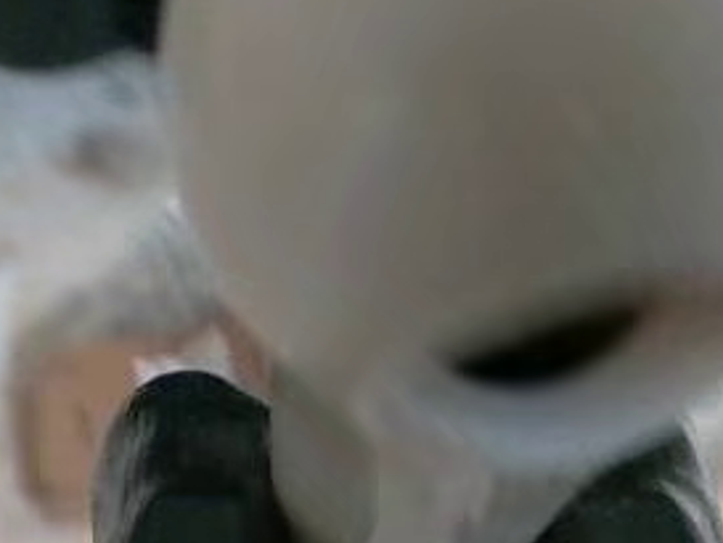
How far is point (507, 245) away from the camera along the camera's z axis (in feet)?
0.33

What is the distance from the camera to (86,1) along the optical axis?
1.00 m

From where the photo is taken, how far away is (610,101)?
96 mm

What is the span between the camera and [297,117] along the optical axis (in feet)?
0.36

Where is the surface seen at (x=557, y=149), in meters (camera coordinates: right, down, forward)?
(0.017, -0.010, 0.097)

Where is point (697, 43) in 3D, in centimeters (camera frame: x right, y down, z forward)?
(2.8, -1.9, 9.4)

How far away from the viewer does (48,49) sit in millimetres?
1035

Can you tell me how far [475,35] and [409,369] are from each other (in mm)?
35

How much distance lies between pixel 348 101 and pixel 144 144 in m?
0.95

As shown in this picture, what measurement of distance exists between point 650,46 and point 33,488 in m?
0.82

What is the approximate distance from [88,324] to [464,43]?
860mm

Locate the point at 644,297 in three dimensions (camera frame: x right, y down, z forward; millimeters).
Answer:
(27, 3, 104)

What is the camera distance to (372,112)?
10.0 centimetres

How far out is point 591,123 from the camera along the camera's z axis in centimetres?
9.6

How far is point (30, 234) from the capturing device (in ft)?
3.17

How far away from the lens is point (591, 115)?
96 millimetres
